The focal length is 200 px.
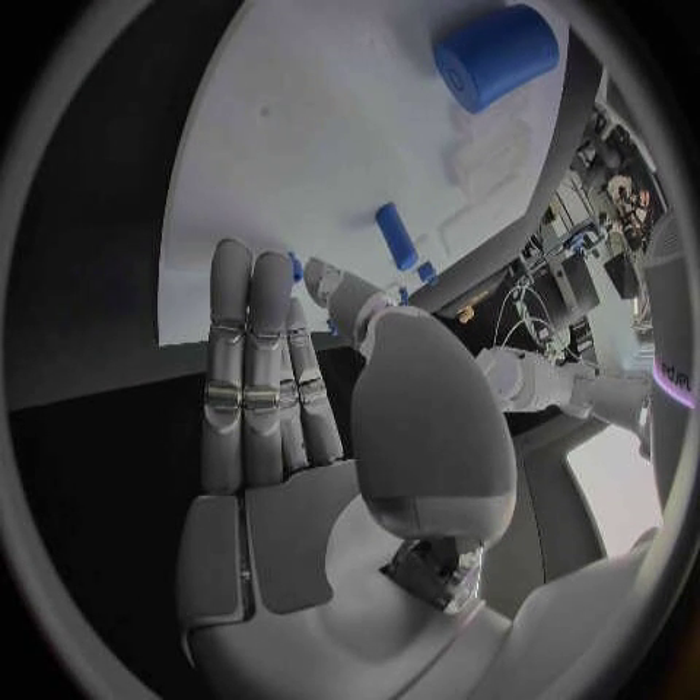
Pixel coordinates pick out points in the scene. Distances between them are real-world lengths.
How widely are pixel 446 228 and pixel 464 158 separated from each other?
9.0 cm

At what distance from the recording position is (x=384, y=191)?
0.123 m

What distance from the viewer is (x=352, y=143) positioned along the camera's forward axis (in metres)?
0.083

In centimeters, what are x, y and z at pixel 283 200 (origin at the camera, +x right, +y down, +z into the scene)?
(-3.5, -6.9, 9.7)

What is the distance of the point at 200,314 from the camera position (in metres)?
0.146

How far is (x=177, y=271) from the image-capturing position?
9.7cm

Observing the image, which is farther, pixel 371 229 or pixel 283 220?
pixel 371 229

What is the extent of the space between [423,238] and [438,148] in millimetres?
105

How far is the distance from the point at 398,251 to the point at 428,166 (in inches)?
2.43

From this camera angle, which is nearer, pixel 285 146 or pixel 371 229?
pixel 285 146

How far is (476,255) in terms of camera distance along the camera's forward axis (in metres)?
0.345

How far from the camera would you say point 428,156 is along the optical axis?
0.105 metres

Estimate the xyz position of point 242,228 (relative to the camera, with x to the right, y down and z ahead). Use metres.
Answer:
(-0.060, -0.058, 0.099)

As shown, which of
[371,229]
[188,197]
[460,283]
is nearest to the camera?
[188,197]

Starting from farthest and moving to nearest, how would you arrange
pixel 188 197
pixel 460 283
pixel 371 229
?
1. pixel 460 283
2. pixel 371 229
3. pixel 188 197

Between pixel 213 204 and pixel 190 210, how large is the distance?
1.3 centimetres

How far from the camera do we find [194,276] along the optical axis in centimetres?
10.9

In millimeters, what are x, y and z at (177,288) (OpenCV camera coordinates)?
(-119, -35, 107)

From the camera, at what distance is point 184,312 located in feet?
0.434

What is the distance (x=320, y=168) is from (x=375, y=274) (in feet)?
0.514

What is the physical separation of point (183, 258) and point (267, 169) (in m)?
0.069

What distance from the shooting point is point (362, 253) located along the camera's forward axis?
18.3 centimetres

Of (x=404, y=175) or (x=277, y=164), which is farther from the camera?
(x=404, y=175)
